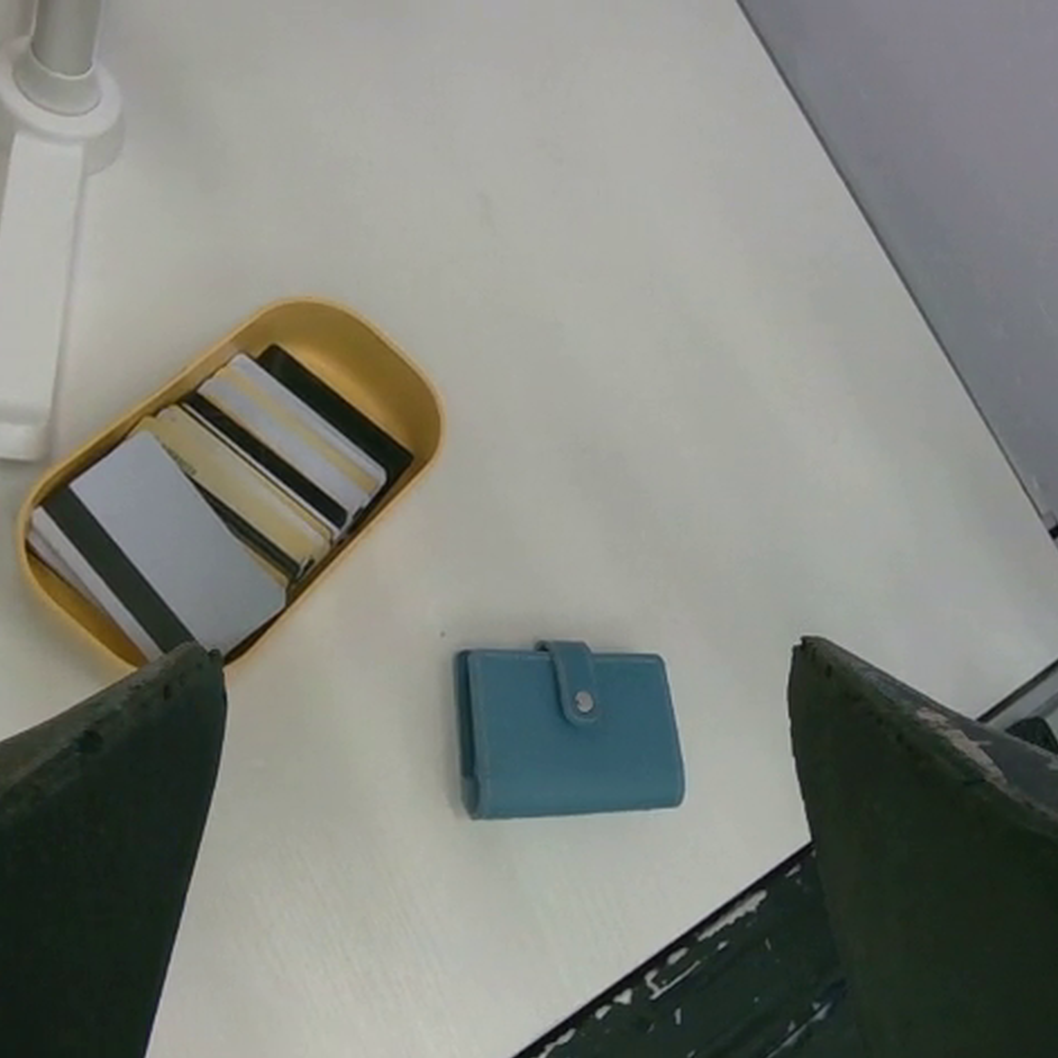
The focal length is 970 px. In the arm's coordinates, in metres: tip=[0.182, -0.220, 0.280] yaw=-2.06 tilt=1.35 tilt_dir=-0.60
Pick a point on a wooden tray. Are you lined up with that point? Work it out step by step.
Wooden tray: at (324, 335)
Where the gripper would land if lowered straight down: (204, 867)
Offset right in the picture ≈ 0.020 m
Offset up in the picture ≈ 0.236 m
Picture right, in the arm's axes = (cos(yaw), sin(yaw)) = (cos(-2.06), sin(-2.06)) = (-0.470, -0.883)
Picture up, in the arm's axes = (-sin(yaw), cos(yaw)) = (0.883, -0.470)
Move = offset right · picture right + offset up · picture up = 0.020 · (-0.470, -0.883) + 0.236 · (0.883, -0.470) = (0.199, -0.129) m
Goal = tip + move = (0.182, -0.220) + (0.199, -0.129) = (0.381, -0.349) m
Length of the move = √(0.199² + (-0.129)²) = 0.237 m
Lined up (within 0.02 m)? 0.237 ≥ 0.02, so no
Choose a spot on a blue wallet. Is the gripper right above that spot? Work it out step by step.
Blue wallet: at (569, 731)
Where the gripper would land if lowered straight down: (204, 867)
Offset right in the picture ≈ 0.149 m
Offset up in the picture ≈ 0.063 m
Picture right, in the arm's axes = (cos(yaw), sin(yaw)) = (cos(-2.06), sin(-2.06)) = (-0.470, -0.883)
Picture up, in the arm's axes = (-sin(yaw), cos(yaw)) = (0.883, -0.470)
Move = offset right · picture right + offset up · picture up = 0.149 · (-0.470, -0.883) + 0.063 · (0.883, -0.470) = (-0.014, -0.161) m
Goal = tip + move = (0.182, -0.220) + (-0.014, -0.161) = (0.168, -0.381) m
Length of the move = √((-0.014)² + (-0.161)²) = 0.162 m
Lined up (within 0.02 m)? 0.162 ≥ 0.02, so no
